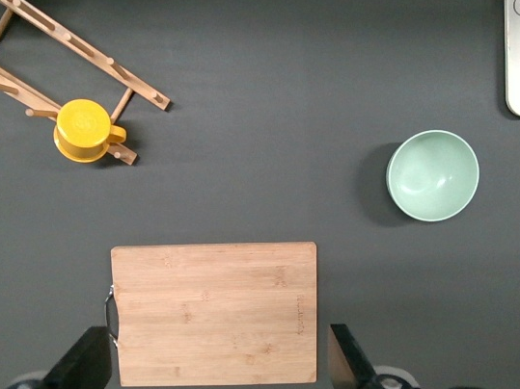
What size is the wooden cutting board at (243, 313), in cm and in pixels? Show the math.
Actual size ≈ 32.4 cm
Endpoints: (118, 317), (315, 312)
Size in the image = √((315 − 118)² + (317 − 312)²) = 197 px
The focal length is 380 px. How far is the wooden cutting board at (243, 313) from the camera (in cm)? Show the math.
Distance = focal length × actual size ÷ size in the image = 380 × 32.4 ÷ 197 = 62.5 cm
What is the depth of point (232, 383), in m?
0.628
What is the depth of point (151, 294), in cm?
61.1
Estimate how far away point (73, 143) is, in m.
0.484
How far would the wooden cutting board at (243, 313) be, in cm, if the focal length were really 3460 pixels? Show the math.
Distance = focal length × actual size ÷ size in the image = 3460 × 32.4 ÷ 197 = 569.1 cm
